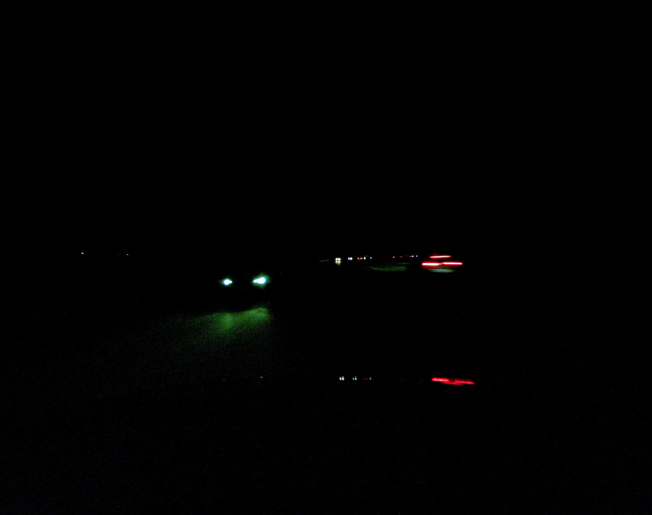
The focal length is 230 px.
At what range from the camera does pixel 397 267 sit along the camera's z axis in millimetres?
25540

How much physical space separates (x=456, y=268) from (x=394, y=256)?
2201 centimetres

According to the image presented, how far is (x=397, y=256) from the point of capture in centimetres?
3345

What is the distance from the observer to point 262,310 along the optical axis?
7435 millimetres

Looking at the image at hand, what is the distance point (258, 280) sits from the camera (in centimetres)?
925

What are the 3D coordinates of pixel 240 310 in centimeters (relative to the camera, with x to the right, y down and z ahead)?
(-292, 168, 770)

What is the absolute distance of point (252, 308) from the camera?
7.87 meters

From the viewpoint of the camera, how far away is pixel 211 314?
722 centimetres

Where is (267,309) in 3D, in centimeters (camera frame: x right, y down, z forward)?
(-197, 163, 758)

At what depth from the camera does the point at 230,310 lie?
301 inches

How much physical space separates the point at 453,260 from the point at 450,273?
2.32 feet

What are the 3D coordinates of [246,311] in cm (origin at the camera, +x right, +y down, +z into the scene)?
(-263, 167, 745)

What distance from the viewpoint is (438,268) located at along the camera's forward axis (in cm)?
1236

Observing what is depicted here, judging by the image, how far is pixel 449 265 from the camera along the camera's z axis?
39.0ft

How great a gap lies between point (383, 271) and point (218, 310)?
15445 mm
